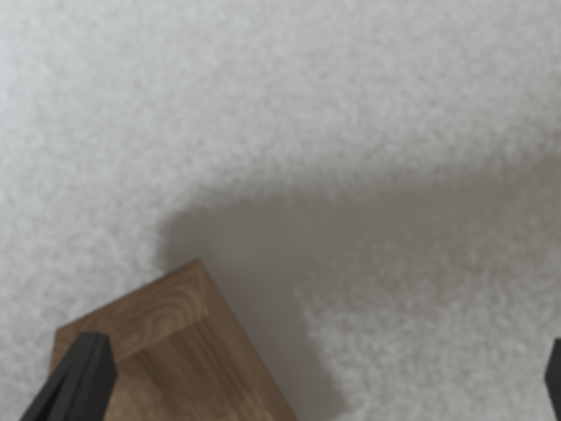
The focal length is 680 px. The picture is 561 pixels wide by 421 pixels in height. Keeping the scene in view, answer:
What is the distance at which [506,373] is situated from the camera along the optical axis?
0.668 ft

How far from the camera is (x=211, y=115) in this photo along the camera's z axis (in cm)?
15.0

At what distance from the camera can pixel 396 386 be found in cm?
19.7

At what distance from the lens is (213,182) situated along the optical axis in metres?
0.158

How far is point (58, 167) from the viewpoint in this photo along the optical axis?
0.491 ft

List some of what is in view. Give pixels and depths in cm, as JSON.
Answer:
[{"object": "block", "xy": [196, 418], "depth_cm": 15.7}]
